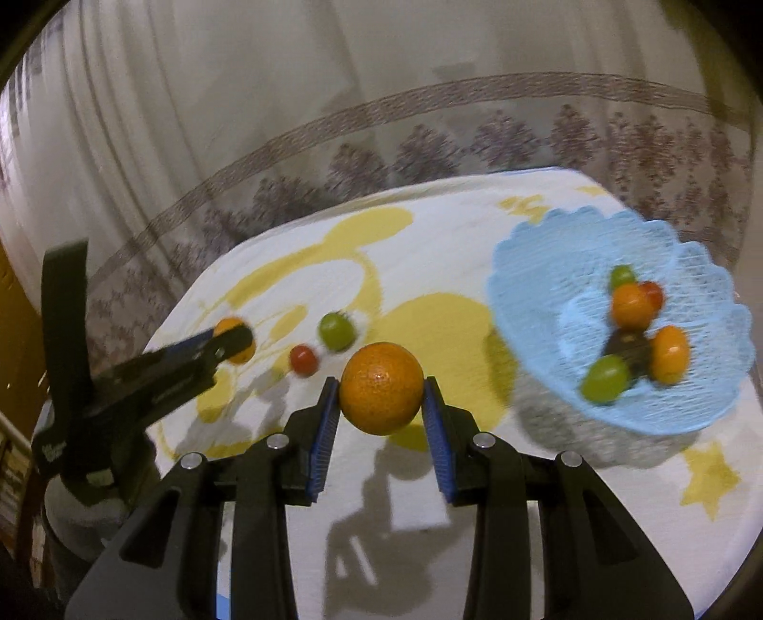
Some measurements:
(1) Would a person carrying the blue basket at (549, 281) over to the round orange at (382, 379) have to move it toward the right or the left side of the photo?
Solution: left
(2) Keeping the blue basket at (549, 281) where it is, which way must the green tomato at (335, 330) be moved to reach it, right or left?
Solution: right
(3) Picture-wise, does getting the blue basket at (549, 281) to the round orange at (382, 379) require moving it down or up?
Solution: down
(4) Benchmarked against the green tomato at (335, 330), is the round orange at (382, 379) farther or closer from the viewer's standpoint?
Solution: closer
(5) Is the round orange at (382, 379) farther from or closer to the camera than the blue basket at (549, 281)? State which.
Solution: closer
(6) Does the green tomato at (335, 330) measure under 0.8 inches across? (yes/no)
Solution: No.
